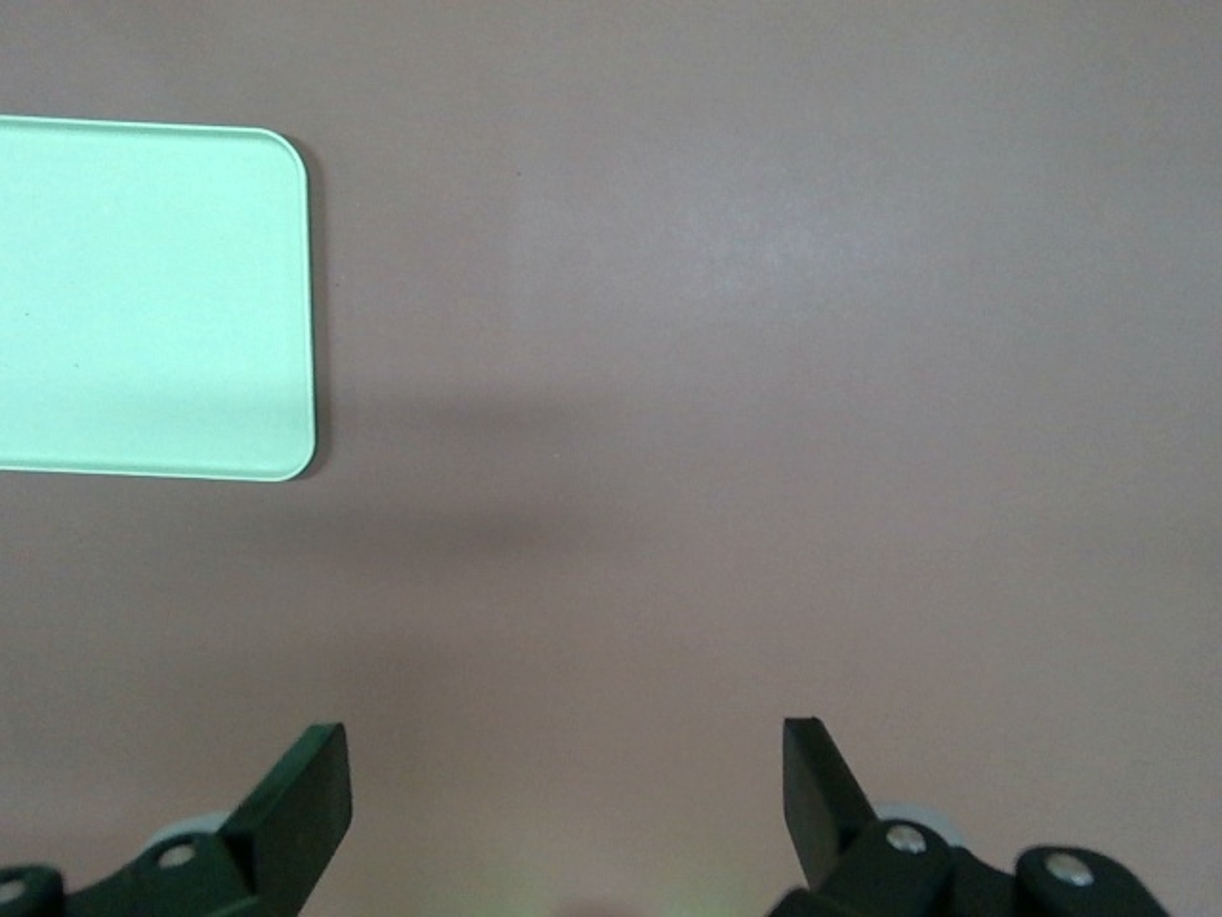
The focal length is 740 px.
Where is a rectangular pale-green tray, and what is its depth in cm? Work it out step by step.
Position in the image: (159, 354)
Endpoints: (157, 125), (157, 474)
Size in pixels = 474 - 125 = 349 px
True size ≈ 26.7 cm
Distance = focal length * true size / size in pixels = 740 * 26.7 / 349 = 56.6 cm
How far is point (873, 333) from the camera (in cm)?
56.6
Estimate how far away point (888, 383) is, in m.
0.573
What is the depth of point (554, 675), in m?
0.629
